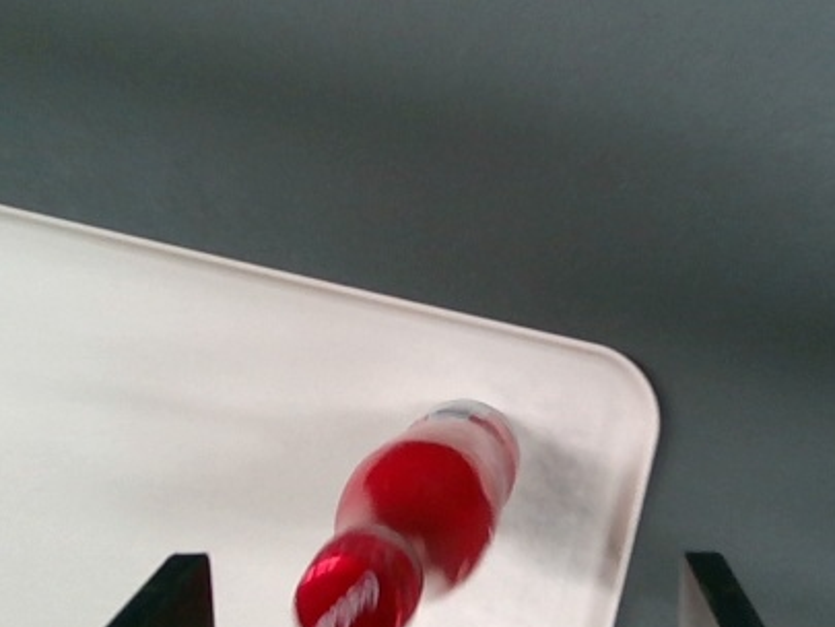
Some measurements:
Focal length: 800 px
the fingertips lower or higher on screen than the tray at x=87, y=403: Lower.
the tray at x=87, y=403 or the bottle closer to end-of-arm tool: The bottle.
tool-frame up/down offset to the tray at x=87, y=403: 0.029 m down.
